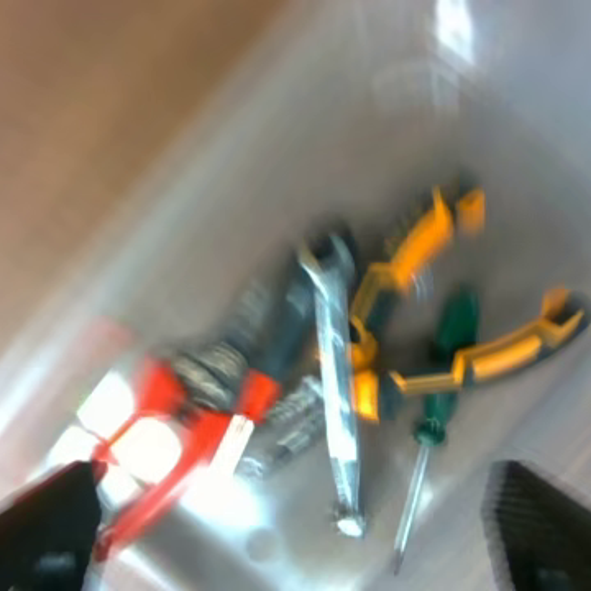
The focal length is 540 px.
Query: Is the green screwdriver sitting left or right of the fingertips?
a. left
b. right
Result: b.
Query: Robot self-check: advance 330 mm in gripper direction; still short of the green screwdriver?
a. No
b. Yes
Result: a.
